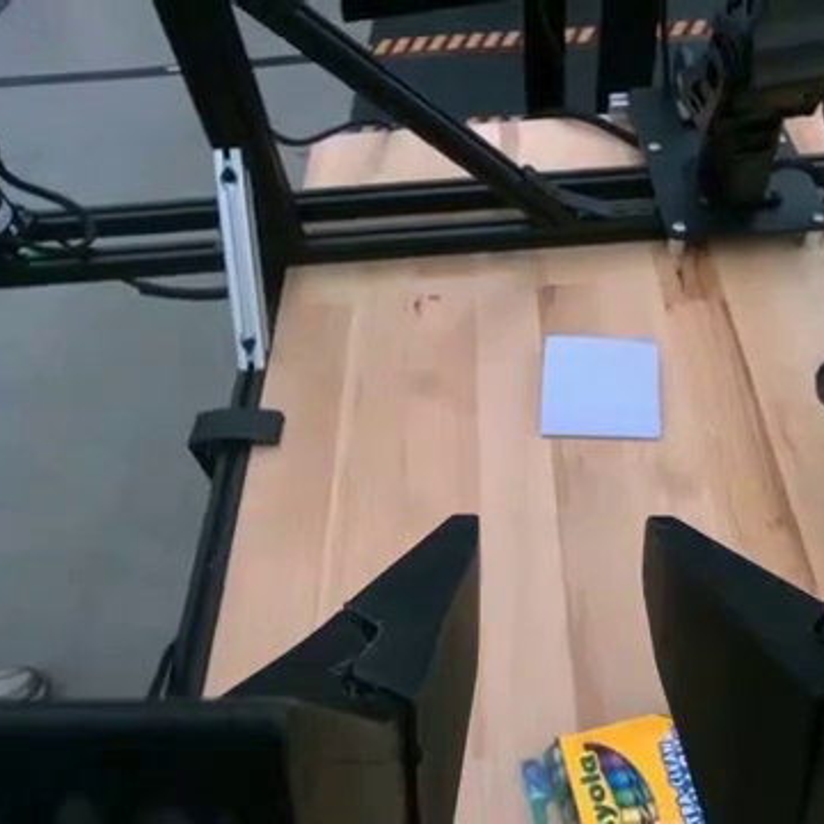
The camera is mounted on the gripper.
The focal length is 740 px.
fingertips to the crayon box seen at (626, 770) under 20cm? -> no
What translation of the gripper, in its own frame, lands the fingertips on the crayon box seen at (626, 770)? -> right: 4.7cm, then down: 21.5cm, then forward: 16.4cm
